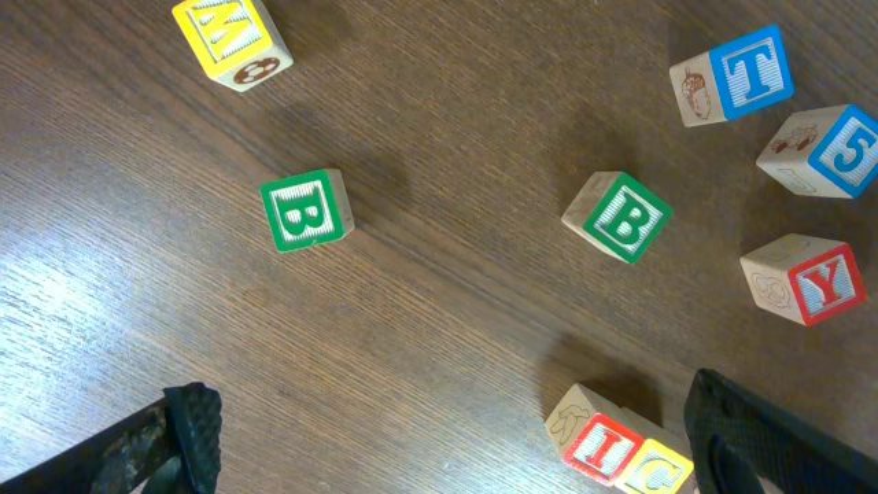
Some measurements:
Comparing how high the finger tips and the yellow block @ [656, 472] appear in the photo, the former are higher.
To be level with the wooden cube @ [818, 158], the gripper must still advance 4.6 in.
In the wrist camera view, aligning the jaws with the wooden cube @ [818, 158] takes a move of 6.5 in right and 0.9 in up.
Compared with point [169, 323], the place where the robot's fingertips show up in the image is lower.
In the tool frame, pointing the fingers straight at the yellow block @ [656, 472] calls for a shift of 4.2 in right and 4.7 in down.
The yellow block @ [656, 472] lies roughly 6.9 in from the fingertips.
